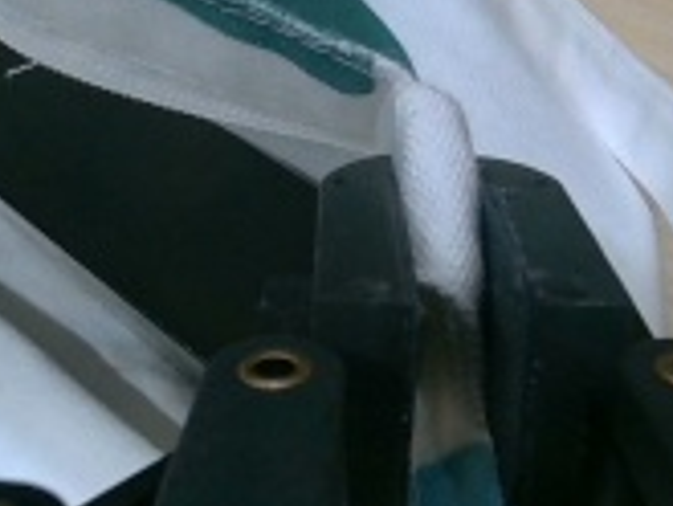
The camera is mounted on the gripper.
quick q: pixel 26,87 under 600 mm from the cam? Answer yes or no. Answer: yes
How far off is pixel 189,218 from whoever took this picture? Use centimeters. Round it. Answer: approx. 22 cm
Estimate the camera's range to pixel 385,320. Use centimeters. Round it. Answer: approx. 8 cm
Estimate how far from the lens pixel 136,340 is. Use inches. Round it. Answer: approx. 10 in
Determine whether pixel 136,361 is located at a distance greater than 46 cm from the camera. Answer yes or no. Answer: no
